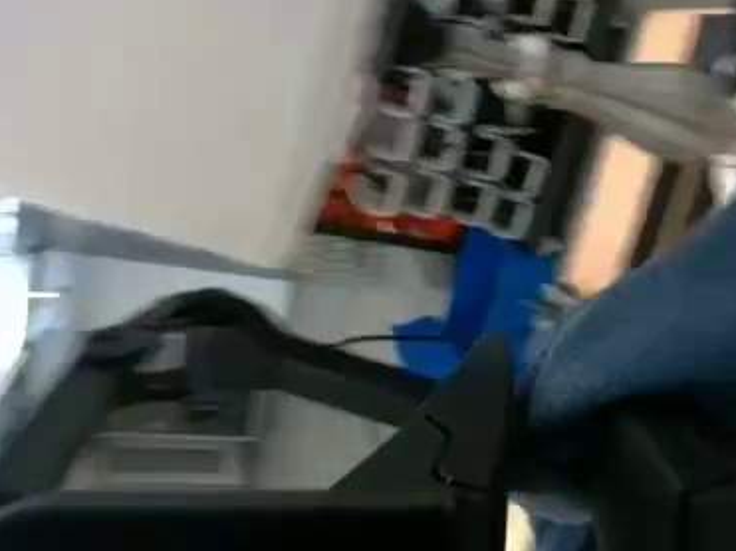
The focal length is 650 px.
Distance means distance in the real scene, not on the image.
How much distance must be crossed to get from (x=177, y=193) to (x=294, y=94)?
0.230ft

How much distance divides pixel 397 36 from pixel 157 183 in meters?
0.139

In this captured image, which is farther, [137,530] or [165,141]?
[165,141]

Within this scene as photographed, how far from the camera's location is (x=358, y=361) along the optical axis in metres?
0.569

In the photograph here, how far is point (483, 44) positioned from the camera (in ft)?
1.096

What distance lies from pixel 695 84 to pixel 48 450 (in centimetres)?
45.2

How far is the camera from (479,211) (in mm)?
2233

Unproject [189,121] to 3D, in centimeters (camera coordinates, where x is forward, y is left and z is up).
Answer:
(22.6, 5.9, 5.2)

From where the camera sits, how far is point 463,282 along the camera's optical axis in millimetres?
2518

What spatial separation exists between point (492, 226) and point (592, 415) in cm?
221.9

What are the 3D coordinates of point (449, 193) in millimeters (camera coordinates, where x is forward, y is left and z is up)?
(2200, -289, 287)

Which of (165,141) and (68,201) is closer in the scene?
(165,141)

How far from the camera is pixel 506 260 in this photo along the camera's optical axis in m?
2.321

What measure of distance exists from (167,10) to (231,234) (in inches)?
3.49

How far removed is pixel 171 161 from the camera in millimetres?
241

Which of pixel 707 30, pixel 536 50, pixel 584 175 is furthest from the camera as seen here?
pixel 584 175

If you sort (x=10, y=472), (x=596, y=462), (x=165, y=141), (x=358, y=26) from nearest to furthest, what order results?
(x=596, y=462) → (x=358, y=26) → (x=165, y=141) → (x=10, y=472)

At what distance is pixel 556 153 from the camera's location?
6.994ft

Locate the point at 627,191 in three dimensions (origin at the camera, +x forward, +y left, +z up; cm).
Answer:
(60.0, -25.8, 8.4)

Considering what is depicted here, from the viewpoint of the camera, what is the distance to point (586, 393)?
0.081 metres

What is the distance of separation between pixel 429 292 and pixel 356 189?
1.239 meters

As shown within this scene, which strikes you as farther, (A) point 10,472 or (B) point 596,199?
(B) point 596,199

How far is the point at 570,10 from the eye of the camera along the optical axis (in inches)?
79.19
